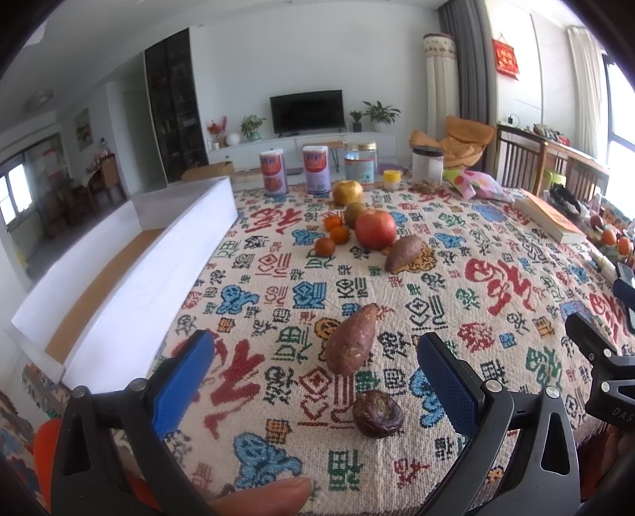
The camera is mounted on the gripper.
> is the long white box @ [131, 278] nearer to camera compared to the yellow apple @ [347, 193]
Yes
> What distance is there between the red apple @ [375, 230] and the small yellow pot @ [391, 179]? I need it in inches. Leave out the unit.
11.6
> How far off is the surface at [354, 177] from whoever took this picture? I need it in inches. Leave out the unit.
23.1
> Roughly how far is the sweet potato @ [352, 344] from the long white box @ [131, 278] in the actual scene? I need it in inches. Leave out the unit.
9.5
> What's the depth to the black-lidded jar @ [428, 164]? I need it in inches. Leave out the unit.
21.0
> So which is further, the dark passion fruit @ [377, 413] or the red apple @ [375, 230]?
red apple
> depth from camera for the sweet potato @ [352, 344]
I need it in inches. Leave out the unit.
8.1
